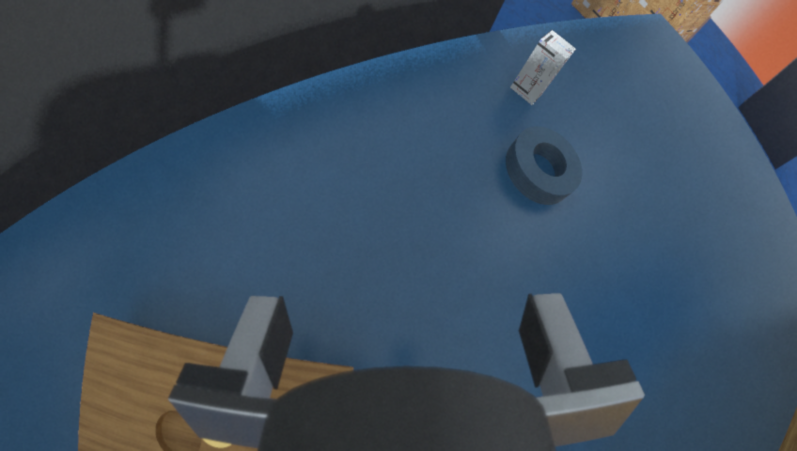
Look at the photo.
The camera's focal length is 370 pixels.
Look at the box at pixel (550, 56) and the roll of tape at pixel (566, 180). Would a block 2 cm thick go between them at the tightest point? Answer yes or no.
Yes
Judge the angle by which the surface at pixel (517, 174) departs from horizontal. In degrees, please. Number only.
90
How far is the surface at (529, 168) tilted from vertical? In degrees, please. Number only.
90
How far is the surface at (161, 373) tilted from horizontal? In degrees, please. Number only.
0
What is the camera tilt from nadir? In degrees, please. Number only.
23
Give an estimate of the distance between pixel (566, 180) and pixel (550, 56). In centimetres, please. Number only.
11
